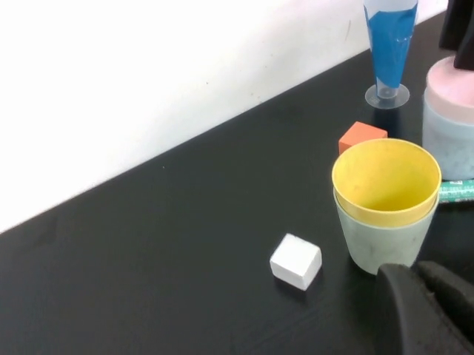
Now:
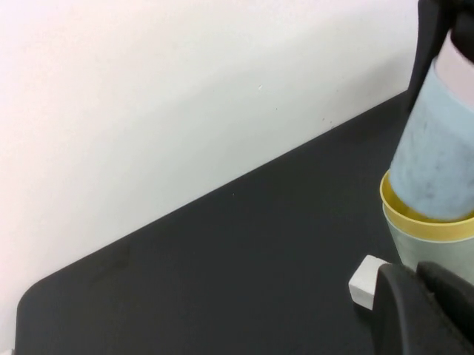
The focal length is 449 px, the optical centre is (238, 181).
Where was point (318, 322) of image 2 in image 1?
[242, 295]
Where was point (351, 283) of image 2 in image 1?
[272, 260]
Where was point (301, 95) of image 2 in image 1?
[231, 71]
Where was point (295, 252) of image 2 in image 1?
[223, 228]
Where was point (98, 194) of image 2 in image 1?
[20, 167]
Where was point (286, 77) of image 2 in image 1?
[217, 52]
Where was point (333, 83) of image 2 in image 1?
[263, 60]
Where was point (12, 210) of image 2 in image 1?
out of view
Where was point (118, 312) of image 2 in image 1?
[46, 287]
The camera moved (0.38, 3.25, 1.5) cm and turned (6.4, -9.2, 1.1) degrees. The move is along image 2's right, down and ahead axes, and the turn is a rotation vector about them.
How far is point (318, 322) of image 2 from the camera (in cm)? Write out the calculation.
In image 1: (242, 295)
Lens distortion: small
Corrected for the turn = (242, 295) rotated by (-6.4, 9.2, -1.1) degrees = (319, 352)
Disparity in y = 352 - 322 = 30 px
Pixels from centre = 352 - 181 = 171 px
Depth = (focal length * move down - pixels from centre * move ahead) / disparity = (449 * 3.25 - 171 * 1.5) / 30 = (1459.25 - 256.5) / 30 = 1202.75 / 30 = 40.1 cm
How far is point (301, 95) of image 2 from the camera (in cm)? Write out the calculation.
In image 1: (231, 71)
Lens distortion: small
Corrected for the turn = (231, 71) rotated by (-6.4, 9.2, -1.1) degrees = (301, 122)
Disparity in y = 122 - 95 = 27 px
Pixels from centre = 122 - 181 = -59 px
Depth = (focal length * move down - pixels from centre * move ahead) / disparity = (449 * 3.25 - (-59) * 1.5) / 27 = (1459.25 - (-88.5)) / 27 = 1547.75 / 27 = 57.3 cm
